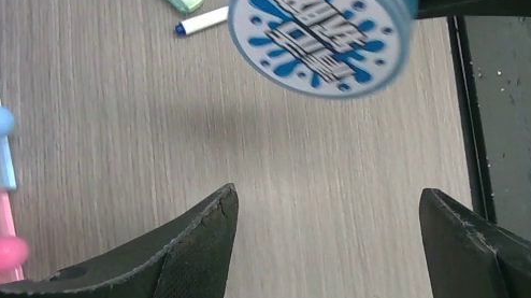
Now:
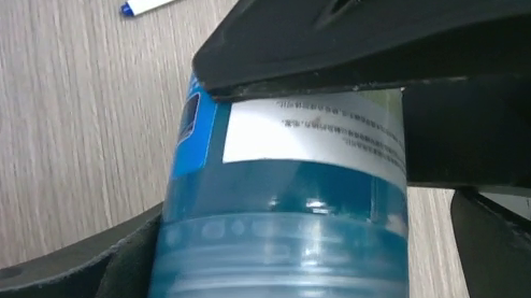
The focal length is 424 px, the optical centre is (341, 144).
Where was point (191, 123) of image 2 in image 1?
moved
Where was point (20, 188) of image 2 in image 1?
[83, 184]
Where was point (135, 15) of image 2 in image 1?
[187, 34]
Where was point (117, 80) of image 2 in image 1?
[169, 91]
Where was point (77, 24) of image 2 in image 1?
[137, 41]
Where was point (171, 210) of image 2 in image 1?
on the gripper
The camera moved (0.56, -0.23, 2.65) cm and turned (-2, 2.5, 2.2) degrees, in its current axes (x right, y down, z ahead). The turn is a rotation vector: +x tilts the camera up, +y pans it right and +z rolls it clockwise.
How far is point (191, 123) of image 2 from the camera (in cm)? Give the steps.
Match in image 1: it moved, so can't triangulate
Estimated depth ~ 9.9 cm
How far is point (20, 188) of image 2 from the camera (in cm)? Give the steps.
Match in image 1: (83, 184)
Lens distortion: small
With the camera's turn undone = (83, 184) rotated by (2, -2.5, -2.2) degrees = (59, 180)
Disparity in x = 59 - 20 = 39 px
Pixels from centre = 59 - 341 = -282 px
Depth = (focal length * move right - pixels from centre * move ahead) / disparity = (424 * 0.56 - (-282) * 2.65) / 39 = (237.44 - (-747.3)) / 39 = 984.74 / 39 = 25.2 cm
